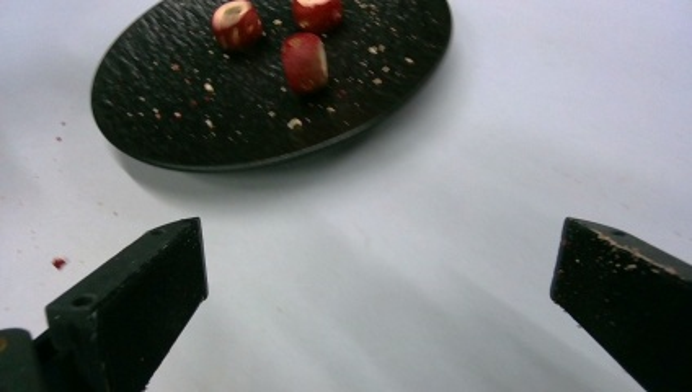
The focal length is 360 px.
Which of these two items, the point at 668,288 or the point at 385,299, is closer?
the point at 668,288

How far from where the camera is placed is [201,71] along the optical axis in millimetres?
216

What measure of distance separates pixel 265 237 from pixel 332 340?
5.3 centimetres

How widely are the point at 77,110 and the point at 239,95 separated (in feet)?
0.394

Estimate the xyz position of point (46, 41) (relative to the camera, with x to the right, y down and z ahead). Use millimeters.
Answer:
(-248, -128, 292)

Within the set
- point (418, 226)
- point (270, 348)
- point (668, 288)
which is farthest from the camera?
point (418, 226)

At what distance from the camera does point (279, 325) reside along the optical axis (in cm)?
13.1

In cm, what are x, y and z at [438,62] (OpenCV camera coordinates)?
(4.4, -6.3, 16.7)

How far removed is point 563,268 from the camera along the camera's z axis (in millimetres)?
85

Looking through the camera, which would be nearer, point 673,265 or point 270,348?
point 673,265

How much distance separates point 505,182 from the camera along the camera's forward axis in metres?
0.153

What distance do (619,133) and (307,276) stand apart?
0.502 feet

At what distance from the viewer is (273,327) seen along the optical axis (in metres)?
0.131

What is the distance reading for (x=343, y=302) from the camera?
132 millimetres

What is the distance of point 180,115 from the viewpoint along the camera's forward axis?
18.9 cm

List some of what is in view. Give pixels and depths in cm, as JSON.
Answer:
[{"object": "plate", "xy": [164, 105], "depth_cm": 19.6}]

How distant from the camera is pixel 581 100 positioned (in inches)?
6.87
